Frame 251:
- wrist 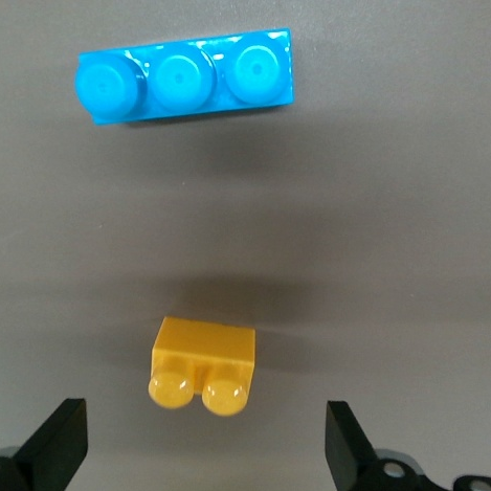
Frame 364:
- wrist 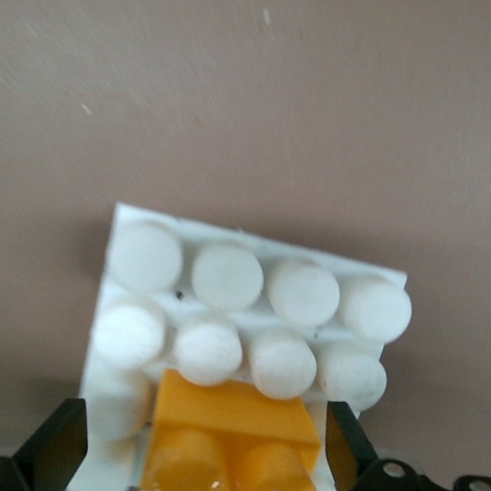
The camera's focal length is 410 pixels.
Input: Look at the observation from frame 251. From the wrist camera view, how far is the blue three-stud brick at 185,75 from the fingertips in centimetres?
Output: Distance is 13.9cm.
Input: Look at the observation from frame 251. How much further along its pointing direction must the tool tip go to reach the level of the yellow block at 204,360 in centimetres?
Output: The yellow block at 204,360 is 7.8cm ahead.
